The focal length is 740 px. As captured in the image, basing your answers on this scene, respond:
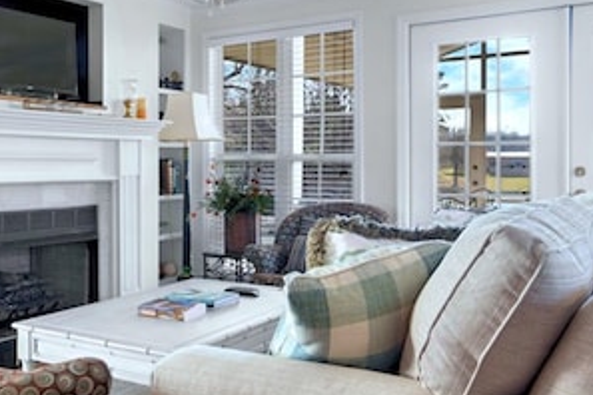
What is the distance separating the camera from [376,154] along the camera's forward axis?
497 cm

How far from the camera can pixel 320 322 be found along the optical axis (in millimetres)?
1692

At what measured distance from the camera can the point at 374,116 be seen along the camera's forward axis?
4967 millimetres

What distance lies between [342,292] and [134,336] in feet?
3.76

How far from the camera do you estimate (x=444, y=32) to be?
478 centimetres

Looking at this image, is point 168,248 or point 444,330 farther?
point 168,248

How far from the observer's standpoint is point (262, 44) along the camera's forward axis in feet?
17.9

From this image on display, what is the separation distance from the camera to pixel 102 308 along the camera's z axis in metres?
3.03

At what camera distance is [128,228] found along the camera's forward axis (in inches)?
175

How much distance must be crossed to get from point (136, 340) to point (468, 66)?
3034 millimetres

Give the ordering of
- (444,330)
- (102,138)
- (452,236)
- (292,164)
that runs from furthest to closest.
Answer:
(292,164), (102,138), (452,236), (444,330)

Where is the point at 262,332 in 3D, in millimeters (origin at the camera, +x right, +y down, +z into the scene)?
(-141, 526, 2930)

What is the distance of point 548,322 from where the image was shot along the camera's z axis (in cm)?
152

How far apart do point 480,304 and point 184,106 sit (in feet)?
9.77

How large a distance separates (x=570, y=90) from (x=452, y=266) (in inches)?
125

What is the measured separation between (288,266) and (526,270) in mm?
3191

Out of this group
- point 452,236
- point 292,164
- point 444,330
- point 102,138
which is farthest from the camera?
point 292,164

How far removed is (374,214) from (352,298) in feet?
10.1

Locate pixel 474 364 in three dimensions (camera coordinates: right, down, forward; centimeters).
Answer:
(33, 32, 150)

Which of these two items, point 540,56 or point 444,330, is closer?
point 444,330

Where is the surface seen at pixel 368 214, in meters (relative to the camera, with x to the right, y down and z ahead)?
(0.43, 0.10, 4.73)

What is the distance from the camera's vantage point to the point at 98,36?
4.34 meters

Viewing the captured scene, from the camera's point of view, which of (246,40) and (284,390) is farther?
(246,40)
